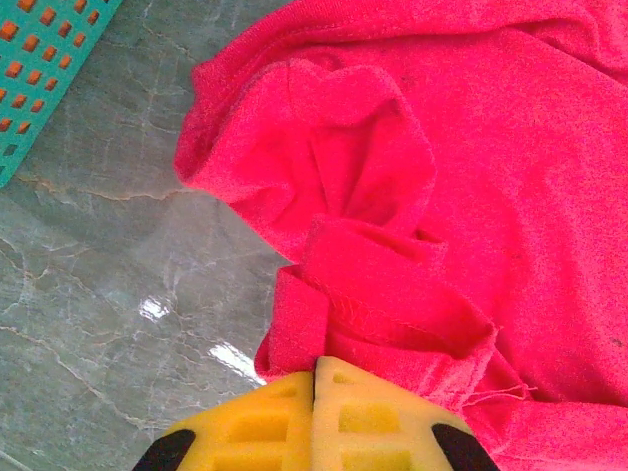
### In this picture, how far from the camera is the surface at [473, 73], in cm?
17.5cm

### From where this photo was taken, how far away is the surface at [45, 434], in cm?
18.9cm

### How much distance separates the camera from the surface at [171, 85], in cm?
17.7cm

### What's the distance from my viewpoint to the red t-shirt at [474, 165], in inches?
7.0in

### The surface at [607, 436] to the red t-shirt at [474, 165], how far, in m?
0.138m

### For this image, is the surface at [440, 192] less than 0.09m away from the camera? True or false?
false

